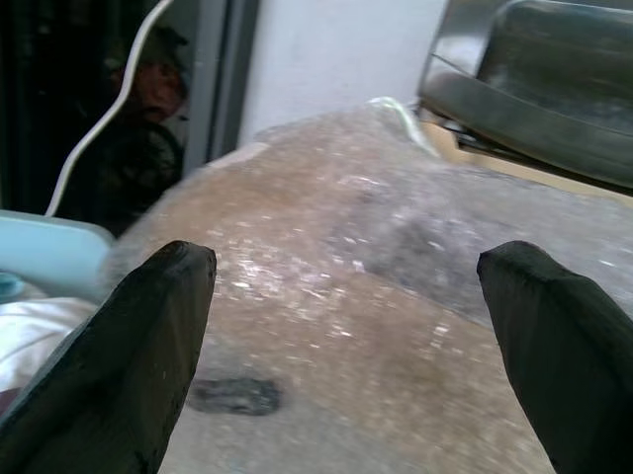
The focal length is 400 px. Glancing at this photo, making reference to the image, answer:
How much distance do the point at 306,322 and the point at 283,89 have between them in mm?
658

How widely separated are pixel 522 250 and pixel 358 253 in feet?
0.277

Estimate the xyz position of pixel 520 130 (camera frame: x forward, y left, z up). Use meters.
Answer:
(0.453, -0.225, 0.112)

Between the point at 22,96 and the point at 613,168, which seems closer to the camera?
the point at 613,168

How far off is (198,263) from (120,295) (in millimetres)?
22

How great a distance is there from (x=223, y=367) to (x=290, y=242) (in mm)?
72

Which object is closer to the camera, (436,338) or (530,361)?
(530,361)

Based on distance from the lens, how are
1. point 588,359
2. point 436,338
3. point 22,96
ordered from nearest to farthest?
point 588,359, point 436,338, point 22,96

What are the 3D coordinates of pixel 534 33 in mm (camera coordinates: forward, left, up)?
(430, -228, 210)

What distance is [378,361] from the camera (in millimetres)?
163

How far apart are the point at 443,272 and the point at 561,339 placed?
0.303 ft

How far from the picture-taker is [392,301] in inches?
6.42

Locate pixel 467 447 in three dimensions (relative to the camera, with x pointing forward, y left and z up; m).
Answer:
(0.149, -0.054, -0.080)

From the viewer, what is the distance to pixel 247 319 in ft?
0.620

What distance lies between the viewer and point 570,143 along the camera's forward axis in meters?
0.436

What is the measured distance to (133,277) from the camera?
0.077 meters

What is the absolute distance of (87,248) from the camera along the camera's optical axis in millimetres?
512

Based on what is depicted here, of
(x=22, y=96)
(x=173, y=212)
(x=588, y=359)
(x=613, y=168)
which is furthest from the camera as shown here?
(x=22, y=96)

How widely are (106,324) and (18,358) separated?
1.256 feet

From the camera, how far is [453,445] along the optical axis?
0.495 feet

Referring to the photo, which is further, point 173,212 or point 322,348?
point 173,212

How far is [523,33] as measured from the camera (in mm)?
434

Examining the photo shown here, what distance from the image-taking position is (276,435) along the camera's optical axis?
7.47 inches
